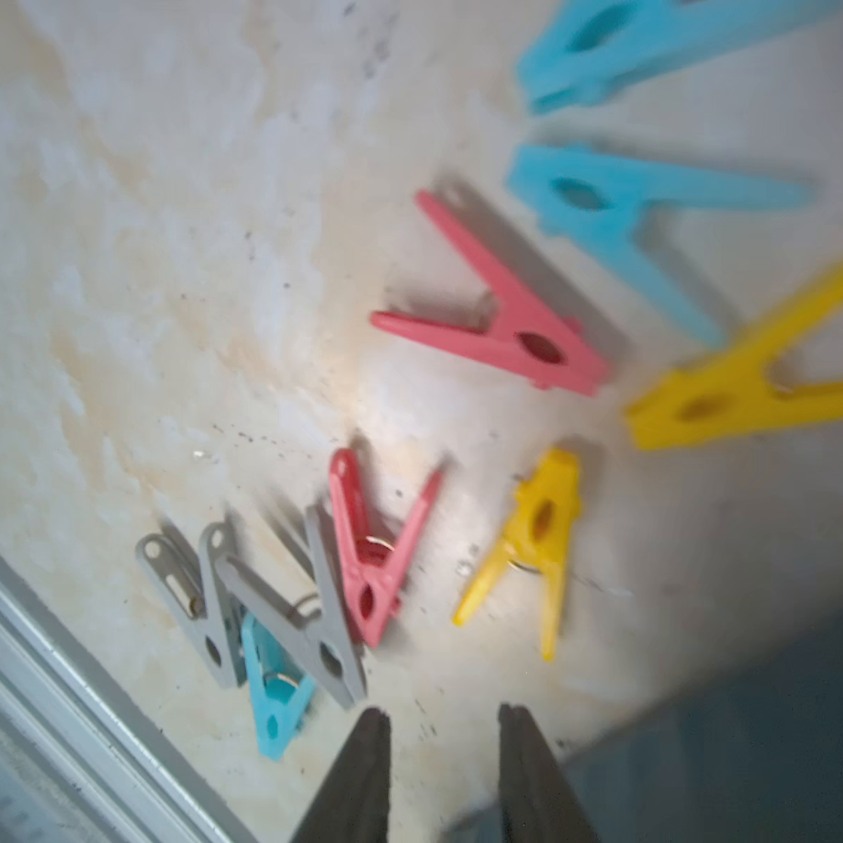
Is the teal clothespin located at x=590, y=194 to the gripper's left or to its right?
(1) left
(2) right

(2) right

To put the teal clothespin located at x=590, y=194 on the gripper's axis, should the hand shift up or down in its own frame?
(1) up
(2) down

(1) up

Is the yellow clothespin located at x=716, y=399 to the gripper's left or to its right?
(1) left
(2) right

(2) right

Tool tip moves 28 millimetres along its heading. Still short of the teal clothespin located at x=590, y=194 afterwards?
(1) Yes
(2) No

(1) Yes

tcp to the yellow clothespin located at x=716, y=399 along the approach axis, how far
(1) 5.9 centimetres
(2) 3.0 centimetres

(2) 3.0 centimetres

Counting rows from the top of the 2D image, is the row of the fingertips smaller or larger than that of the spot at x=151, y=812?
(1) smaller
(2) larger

(1) smaller

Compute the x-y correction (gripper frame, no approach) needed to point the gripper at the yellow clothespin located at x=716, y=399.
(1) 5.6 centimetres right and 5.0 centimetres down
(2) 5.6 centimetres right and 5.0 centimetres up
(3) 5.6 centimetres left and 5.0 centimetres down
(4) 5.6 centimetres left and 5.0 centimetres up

(2) 5.6 centimetres right and 5.0 centimetres up

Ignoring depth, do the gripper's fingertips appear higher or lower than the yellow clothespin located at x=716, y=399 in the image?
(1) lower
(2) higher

(1) lower

